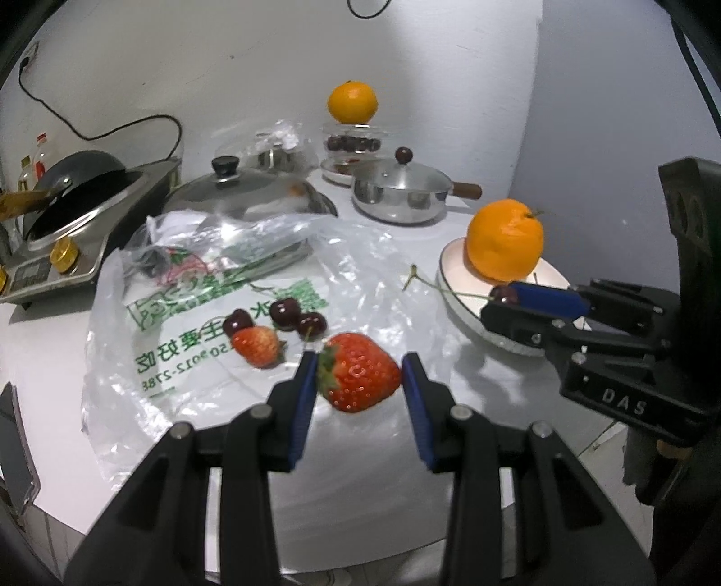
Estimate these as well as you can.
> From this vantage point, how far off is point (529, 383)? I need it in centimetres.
20.6
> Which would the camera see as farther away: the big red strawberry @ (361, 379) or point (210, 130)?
point (210, 130)
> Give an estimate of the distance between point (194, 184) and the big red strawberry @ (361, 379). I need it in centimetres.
38.7
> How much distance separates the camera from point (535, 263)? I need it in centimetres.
25.6
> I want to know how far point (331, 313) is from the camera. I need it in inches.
10.1
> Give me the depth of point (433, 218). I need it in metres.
0.438
